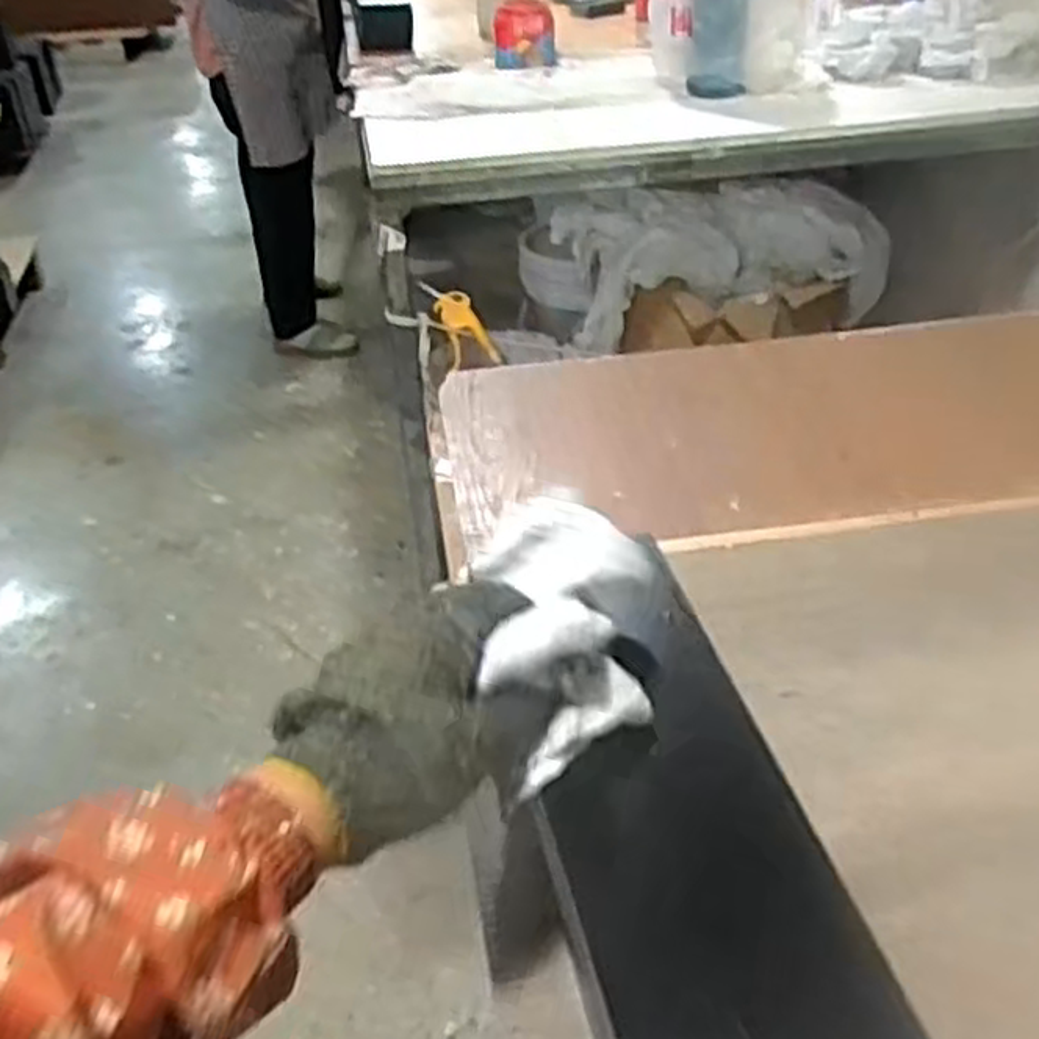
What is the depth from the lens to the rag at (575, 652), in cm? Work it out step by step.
Edges: (532, 497), (547, 786)
Physical size across the line of sight: about 12.8 cm
Size in pixels = sqrt((547 - 532)^2 + (786 - 497)^2) = 289 px
Focal length: about 1100 px
Distance from the camera = focal length * physical size / size in pixels = 1100 * 12.8 / 289 = 48.7 cm
